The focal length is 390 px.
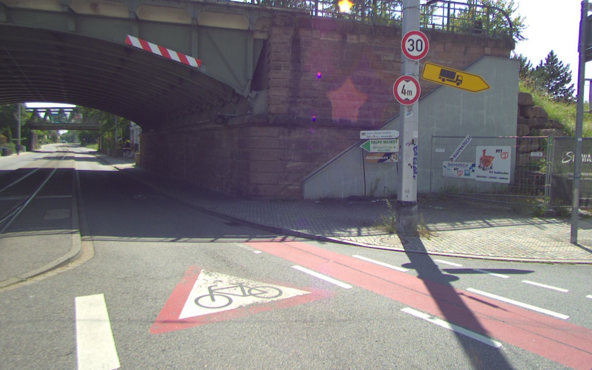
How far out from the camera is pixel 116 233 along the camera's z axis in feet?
24.6

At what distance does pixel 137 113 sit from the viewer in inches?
1077

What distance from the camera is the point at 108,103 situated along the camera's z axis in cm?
2691

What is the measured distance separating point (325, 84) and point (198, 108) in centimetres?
769

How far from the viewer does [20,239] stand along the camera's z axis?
20.6ft

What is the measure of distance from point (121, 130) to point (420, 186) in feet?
167

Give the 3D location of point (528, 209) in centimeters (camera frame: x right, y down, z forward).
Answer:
(625, 64, 1030)

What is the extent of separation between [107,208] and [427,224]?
27.5 feet

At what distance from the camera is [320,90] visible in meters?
12.4

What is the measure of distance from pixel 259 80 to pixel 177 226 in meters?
6.59

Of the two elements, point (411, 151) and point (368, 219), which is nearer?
point (368, 219)

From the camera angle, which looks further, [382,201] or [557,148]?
[382,201]

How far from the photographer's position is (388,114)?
12.9 m

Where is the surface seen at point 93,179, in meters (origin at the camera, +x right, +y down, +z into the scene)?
(-10.87, -0.31, 21.13)

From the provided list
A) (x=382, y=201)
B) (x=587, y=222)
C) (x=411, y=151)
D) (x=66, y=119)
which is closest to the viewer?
(x=587, y=222)

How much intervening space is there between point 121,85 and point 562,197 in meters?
18.3

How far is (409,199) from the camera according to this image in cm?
1215

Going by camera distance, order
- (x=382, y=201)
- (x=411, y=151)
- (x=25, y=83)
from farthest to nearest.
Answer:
(x=25, y=83) > (x=411, y=151) > (x=382, y=201)

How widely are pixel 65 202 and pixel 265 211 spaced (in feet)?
18.3

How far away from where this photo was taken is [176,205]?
1223 cm

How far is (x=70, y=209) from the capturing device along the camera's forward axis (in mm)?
9592

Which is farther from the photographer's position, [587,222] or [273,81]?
[273,81]

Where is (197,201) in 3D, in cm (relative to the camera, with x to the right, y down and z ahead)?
(-313, 49, 1242)
